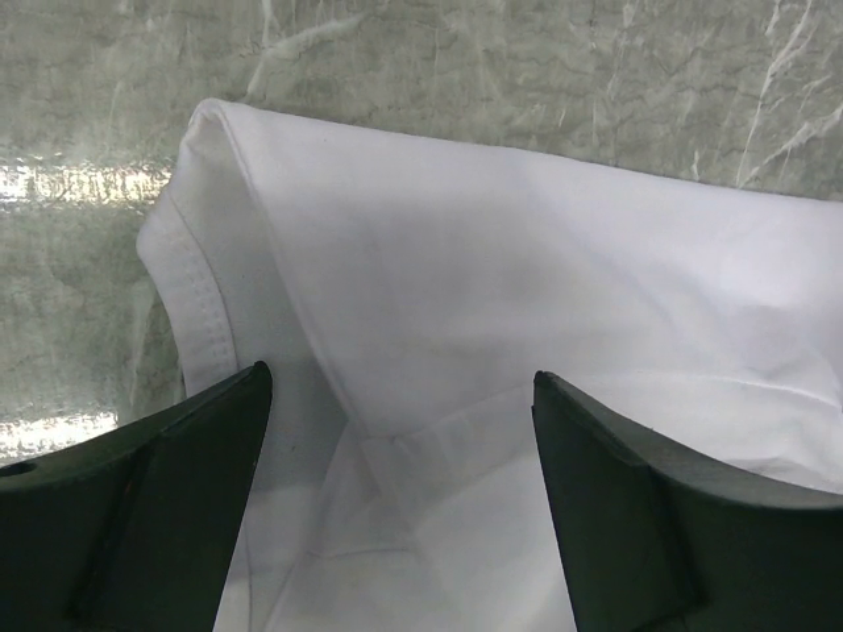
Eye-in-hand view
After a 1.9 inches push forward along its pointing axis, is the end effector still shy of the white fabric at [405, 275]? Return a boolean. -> false
